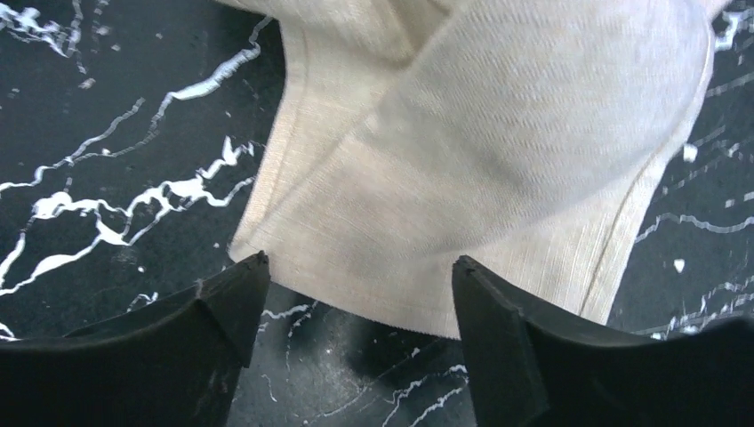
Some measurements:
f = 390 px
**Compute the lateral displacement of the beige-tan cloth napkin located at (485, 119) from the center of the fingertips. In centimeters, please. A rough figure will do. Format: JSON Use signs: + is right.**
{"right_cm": 4}

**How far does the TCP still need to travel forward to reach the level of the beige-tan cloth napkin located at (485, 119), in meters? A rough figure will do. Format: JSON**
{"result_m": 0.02}

